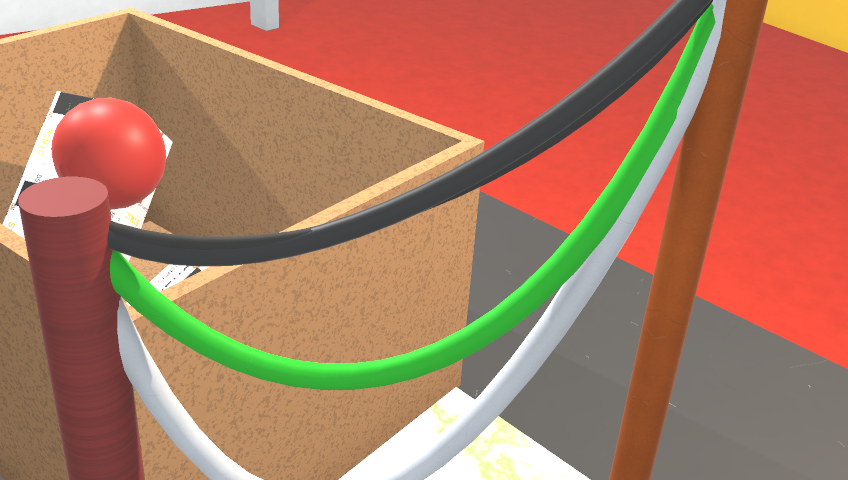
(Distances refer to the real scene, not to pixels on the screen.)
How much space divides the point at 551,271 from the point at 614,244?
0.94 inches

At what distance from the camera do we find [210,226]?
908 mm

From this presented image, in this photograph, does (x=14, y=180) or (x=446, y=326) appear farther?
(x=14, y=180)

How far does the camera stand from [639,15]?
4.38 meters

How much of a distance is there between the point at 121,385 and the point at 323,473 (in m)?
0.34

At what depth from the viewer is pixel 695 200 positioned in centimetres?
32.0

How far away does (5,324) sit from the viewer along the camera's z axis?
1.835 ft

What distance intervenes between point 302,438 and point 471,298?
0.30 meters

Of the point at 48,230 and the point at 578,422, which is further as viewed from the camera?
the point at 578,422

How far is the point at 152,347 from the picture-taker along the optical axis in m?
0.48

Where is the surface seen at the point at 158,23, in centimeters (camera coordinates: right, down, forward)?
(-23.4, -19.1, 84.2)

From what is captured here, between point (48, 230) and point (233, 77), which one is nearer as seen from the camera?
point (48, 230)

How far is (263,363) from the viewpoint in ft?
1.14

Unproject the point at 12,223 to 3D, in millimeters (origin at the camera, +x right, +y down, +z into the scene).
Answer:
(-312, -13, 723)

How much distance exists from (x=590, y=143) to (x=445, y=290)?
2.51m

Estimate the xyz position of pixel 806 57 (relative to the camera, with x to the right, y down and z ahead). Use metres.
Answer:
(1.606, -0.766, 4.005)

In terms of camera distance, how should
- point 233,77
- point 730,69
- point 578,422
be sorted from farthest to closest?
point 233,77, point 578,422, point 730,69

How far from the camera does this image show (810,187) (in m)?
2.95

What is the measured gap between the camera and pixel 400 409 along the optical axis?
717 millimetres

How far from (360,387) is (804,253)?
2481mm

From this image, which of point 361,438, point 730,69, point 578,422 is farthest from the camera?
point 578,422

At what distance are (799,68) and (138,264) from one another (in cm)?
355.4

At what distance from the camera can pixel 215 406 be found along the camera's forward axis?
0.54 m
